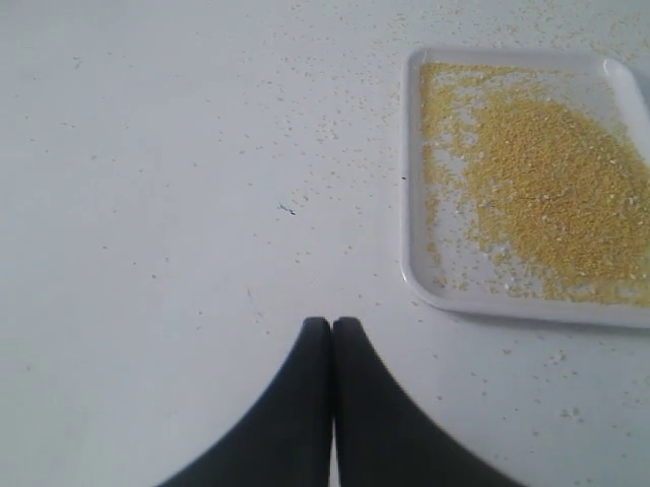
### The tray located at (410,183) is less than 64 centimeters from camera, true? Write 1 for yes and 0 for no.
1

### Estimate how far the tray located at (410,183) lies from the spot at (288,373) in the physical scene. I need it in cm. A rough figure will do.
29

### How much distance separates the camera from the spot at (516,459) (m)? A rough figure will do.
0.25

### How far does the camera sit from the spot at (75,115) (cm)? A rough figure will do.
42

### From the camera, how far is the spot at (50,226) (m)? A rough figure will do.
0.35

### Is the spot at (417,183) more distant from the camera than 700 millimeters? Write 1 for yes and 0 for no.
0

